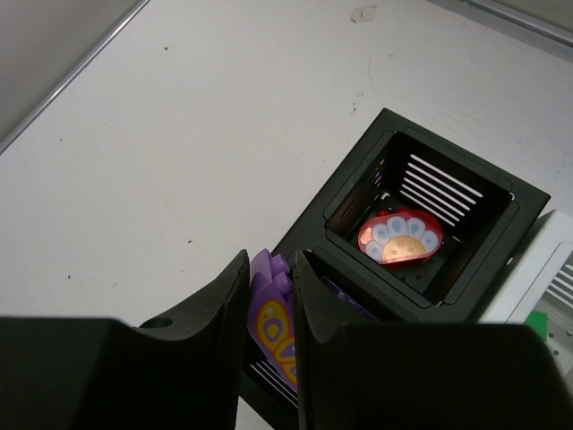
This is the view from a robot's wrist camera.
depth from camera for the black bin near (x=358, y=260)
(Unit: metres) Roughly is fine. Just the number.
0.20
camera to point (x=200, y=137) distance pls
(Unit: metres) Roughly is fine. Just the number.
0.40
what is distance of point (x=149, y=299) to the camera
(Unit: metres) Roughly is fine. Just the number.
0.35
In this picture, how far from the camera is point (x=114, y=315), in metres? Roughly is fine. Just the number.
0.35
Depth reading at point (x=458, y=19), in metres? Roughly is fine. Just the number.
0.38
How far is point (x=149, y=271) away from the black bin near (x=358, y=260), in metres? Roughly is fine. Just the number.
0.25
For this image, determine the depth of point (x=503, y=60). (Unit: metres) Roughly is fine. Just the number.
0.36
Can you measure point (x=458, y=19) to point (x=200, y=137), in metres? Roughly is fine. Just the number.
0.31
